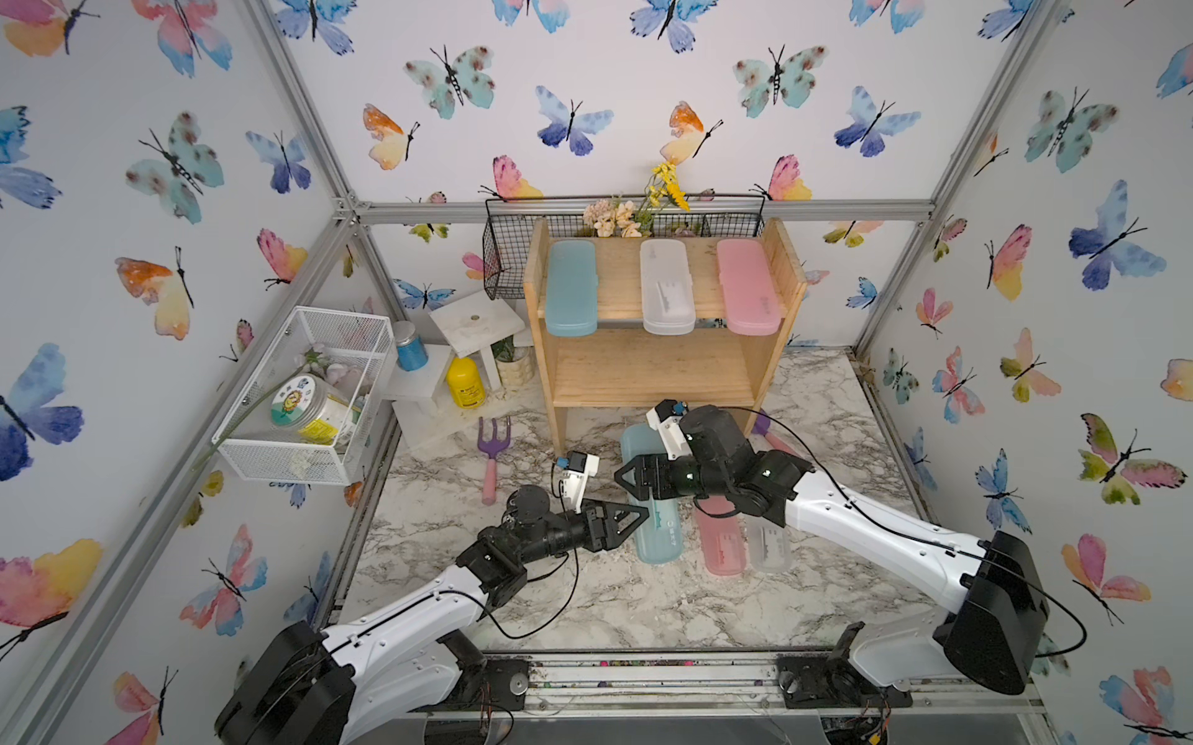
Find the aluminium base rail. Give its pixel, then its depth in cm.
(727, 683), 76.3 cm
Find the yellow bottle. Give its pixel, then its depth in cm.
(467, 386), 103.7 cm
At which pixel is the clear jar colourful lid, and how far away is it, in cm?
(301, 400), 64.2 cm
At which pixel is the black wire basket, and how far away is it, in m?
(506, 237), 0.978 m
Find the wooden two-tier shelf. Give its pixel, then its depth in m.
(598, 369), 0.910 m
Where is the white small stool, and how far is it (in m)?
(474, 322), 0.970 m
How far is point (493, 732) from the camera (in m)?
0.723
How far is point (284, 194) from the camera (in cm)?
80.9
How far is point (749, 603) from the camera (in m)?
0.839
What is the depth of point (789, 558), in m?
0.881
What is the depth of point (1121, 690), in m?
0.617
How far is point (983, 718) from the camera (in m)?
0.746
